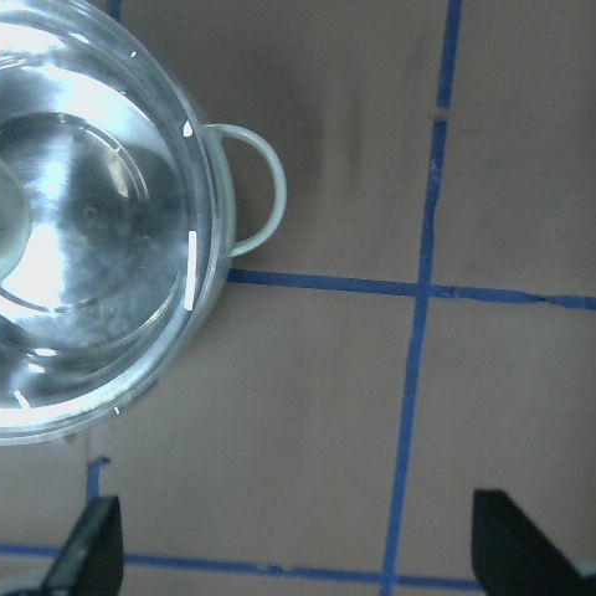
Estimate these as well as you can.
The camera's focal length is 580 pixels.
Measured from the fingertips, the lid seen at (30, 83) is 29 centimeters away.
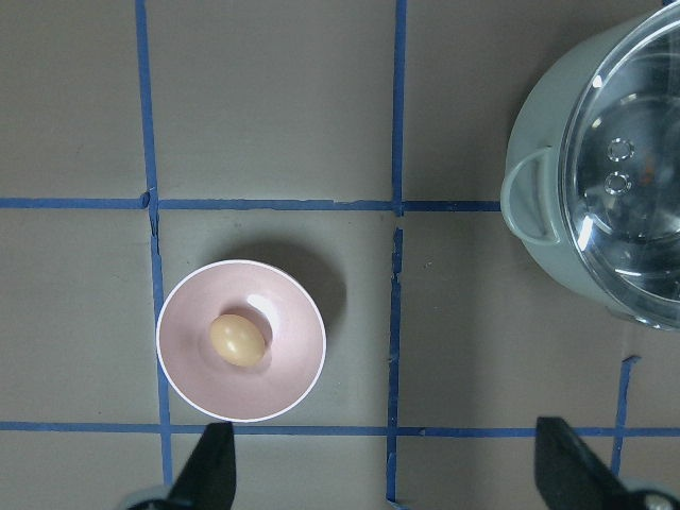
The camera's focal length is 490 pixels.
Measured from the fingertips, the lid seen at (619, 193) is 37 centimeters away.
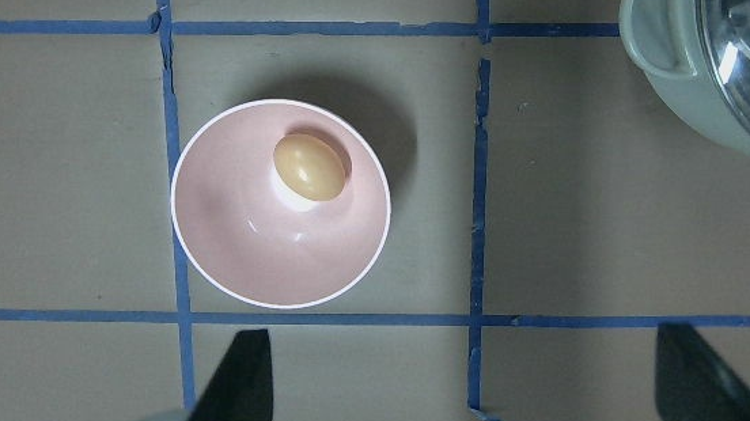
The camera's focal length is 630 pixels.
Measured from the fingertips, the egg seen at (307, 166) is 31 centimeters away.
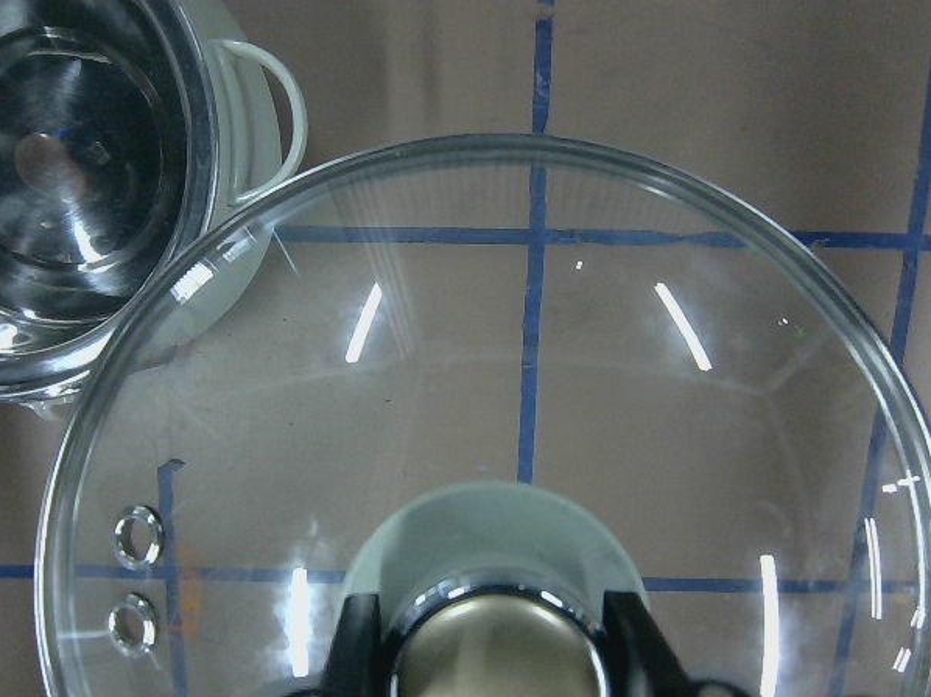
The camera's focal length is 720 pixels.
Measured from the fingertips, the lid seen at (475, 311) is 31 centimeters away.
